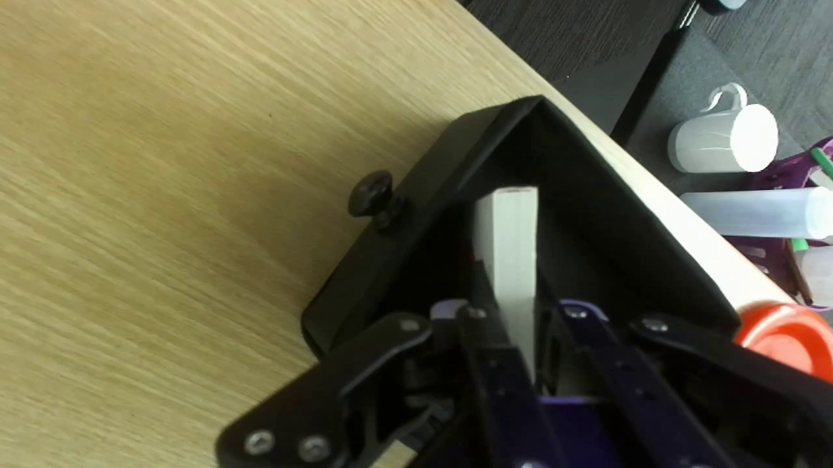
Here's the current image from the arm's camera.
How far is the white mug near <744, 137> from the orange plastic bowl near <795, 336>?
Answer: 266 mm
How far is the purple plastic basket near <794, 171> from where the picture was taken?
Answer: 564 mm
